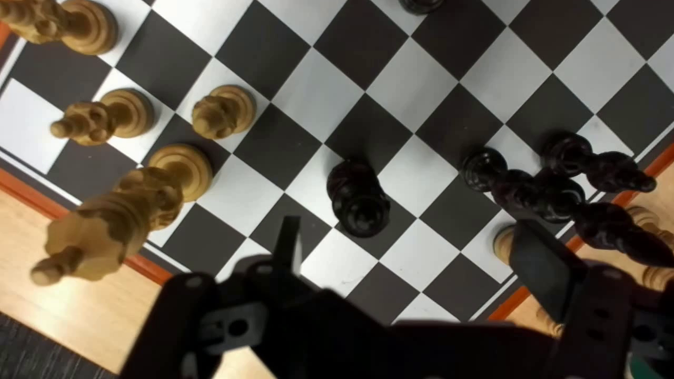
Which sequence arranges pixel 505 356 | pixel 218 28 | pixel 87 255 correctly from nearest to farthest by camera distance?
pixel 505 356 < pixel 87 255 < pixel 218 28

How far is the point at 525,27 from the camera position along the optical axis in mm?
221

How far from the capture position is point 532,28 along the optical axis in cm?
22.1

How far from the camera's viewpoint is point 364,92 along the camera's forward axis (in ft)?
0.750

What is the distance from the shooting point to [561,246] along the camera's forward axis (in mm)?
133

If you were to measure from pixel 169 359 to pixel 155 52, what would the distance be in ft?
0.624

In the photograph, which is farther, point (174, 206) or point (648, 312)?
point (174, 206)

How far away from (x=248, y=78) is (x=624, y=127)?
233mm

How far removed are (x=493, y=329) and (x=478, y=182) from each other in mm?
153

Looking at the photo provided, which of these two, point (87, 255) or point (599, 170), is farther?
point (599, 170)

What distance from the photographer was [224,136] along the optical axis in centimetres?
18.6

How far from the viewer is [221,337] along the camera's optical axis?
0.111 m

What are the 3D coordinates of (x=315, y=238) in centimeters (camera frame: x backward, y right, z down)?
(-25.6, -1.5, 3.2)

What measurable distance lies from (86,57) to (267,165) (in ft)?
0.379

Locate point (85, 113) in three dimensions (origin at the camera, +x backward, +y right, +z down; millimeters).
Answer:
(-176, -115, -35)

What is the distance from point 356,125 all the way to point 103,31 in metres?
0.145

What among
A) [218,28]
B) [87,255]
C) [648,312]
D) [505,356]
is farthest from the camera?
[218,28]

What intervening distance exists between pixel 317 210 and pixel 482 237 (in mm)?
113

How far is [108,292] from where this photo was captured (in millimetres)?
281

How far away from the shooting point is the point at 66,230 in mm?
131

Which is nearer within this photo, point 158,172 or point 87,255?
point 87,255

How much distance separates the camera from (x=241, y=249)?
10.11 inches

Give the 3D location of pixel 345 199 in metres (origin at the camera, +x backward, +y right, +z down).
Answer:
(-0.187, 0.003, 0.004)
